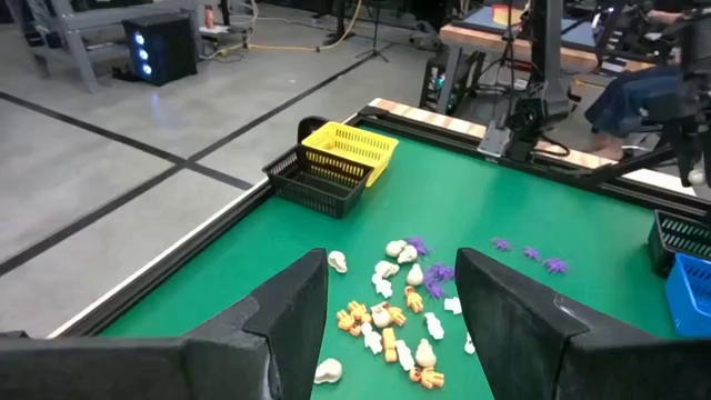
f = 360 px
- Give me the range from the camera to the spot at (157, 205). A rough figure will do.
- 1.7 m
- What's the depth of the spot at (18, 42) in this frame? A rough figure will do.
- 3.2 m
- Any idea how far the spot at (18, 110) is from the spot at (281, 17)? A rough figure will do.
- 3.3 m
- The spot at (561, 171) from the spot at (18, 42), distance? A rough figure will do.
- 4.5 m
